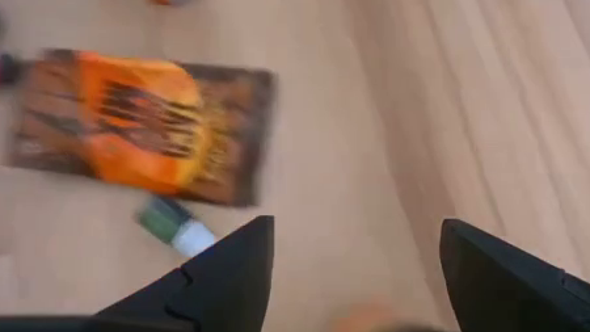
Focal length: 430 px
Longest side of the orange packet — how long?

4.8 inches

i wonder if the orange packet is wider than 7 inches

no

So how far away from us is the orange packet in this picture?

8.8 inches

